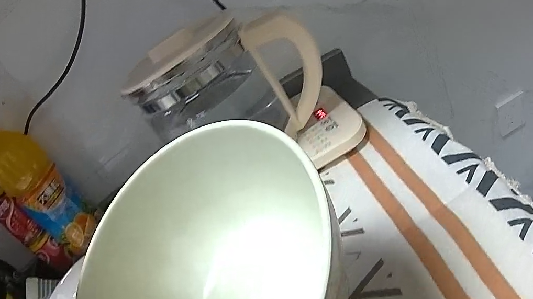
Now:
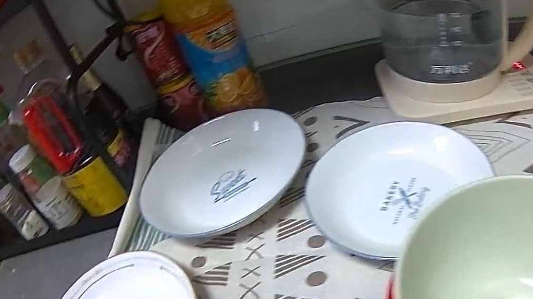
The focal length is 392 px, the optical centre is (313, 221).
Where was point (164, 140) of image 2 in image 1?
[45, 293]
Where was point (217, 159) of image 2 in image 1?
out of view
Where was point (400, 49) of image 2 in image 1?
hidden
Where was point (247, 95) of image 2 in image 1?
hidden
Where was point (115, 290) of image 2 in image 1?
out of view
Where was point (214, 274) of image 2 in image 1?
out of view
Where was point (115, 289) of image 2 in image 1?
out of view
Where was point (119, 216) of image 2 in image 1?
out of view
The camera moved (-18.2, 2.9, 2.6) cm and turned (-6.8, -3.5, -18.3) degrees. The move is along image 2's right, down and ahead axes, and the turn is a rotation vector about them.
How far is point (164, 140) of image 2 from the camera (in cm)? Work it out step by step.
Match in image 1: (45, 293)
Lens distortion: too large to triangulate
Depth by eye: about 48.0 cm
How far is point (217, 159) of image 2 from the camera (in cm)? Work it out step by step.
Match in image 1: out of view, so can't triangulate
Depth by eye: about 47.3 cm
